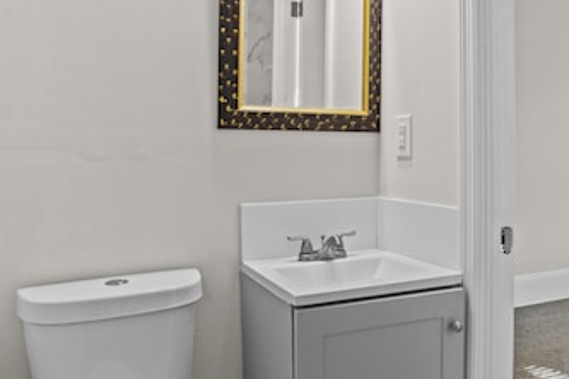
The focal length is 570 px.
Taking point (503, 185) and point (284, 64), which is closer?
point (503, 185)

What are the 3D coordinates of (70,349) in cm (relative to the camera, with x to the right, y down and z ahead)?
(-50, 38, 138)

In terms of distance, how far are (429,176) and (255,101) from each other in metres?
0.57

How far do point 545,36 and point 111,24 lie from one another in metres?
3.28

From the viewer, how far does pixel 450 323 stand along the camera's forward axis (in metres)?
1.47

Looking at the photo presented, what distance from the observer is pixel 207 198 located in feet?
5.61

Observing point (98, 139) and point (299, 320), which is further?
point (98, 139)

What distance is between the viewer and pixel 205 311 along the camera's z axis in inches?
68.1

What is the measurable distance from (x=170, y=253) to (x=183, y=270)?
72mm

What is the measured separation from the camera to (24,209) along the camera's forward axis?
153 cm

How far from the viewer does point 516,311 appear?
3.72 m

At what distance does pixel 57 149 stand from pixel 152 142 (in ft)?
0.83

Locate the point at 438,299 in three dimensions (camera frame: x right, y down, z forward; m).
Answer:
(0.40, 0.28, 1.45)

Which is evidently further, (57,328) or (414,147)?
(414,147)

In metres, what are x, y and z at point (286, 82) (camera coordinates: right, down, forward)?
(0.01, -0.34, 1.77)

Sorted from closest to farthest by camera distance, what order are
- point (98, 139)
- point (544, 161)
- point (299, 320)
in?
point (299, 320) < point (98, 139) < point (544, 161)

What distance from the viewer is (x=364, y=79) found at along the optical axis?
1.85 m

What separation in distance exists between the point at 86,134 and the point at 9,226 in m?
0.31

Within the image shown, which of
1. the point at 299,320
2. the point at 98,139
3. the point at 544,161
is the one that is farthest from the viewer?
the point at 544,161

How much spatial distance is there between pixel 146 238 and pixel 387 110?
0.86 metres

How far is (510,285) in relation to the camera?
151 cm

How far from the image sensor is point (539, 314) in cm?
366

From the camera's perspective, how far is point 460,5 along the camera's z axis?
146 centimetres
